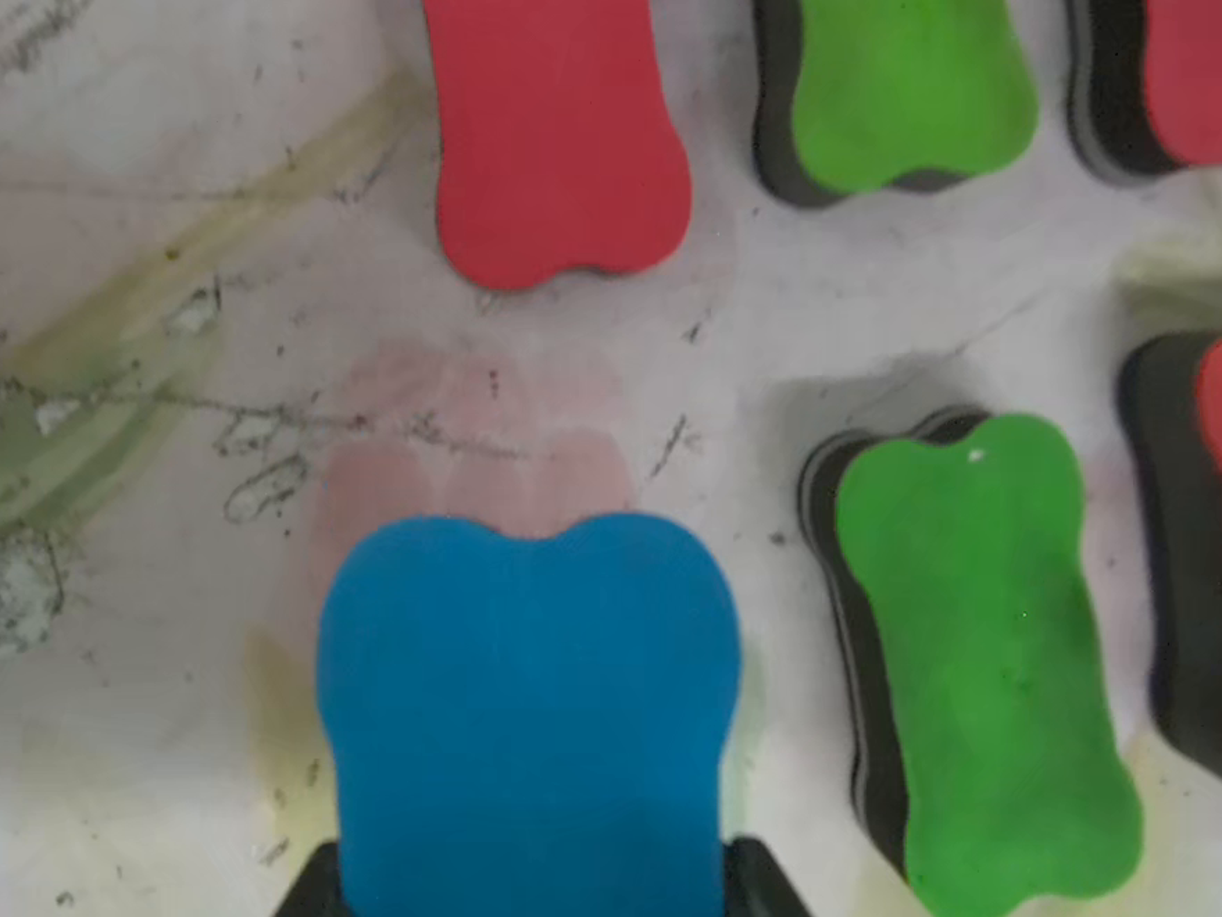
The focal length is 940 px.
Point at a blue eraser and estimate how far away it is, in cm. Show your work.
Position in the image: (522, 673)
Edges: (342, 866), (720, 866)
Size in pixels = 720 - 342 = 378 px
True size: about 3.3 cm
Distance = focal length * true size / size in pixels = 940 * 3.3 / 378 = 8.2 cm
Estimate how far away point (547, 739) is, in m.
0.082
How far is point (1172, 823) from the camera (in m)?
0.166
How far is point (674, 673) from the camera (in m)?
0.083
